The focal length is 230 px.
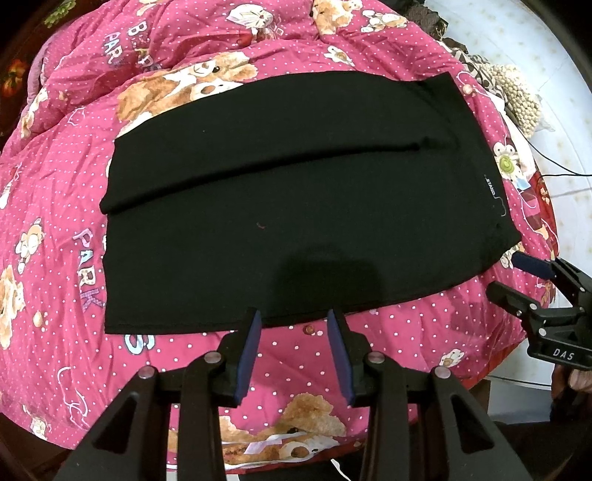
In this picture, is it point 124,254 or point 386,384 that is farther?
point 124,254

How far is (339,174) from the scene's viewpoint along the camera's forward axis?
0.786ft

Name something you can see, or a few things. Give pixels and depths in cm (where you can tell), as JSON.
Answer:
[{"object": "black pants", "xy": [296, 207], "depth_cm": 22.8}, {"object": "pink quilt", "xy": [56, 259]}]

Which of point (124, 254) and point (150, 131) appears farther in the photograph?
point (150, 131)

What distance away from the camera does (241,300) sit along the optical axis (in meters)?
0.203

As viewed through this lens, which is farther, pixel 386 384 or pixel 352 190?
pixel 352 190

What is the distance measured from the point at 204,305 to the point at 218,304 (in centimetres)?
1.4

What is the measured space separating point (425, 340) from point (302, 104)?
0.328m

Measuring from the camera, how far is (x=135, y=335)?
0.181 meters

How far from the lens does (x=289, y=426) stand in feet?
0.587

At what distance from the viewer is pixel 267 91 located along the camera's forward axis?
25.3cm

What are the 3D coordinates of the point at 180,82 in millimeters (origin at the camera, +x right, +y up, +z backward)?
(-172, 262, -243)

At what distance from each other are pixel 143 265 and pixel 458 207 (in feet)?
1.283

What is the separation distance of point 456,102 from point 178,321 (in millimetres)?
541

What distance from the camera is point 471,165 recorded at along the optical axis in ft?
0.880

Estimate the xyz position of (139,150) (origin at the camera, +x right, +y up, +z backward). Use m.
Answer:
(-0.198, 0.134, -0.223)

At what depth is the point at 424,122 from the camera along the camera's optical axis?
0.882 feet

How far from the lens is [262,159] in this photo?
0.754ft
